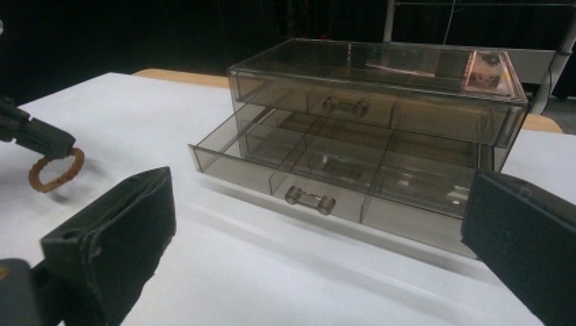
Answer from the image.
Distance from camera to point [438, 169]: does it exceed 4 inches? Yes.
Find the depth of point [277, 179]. 0.218 metres.
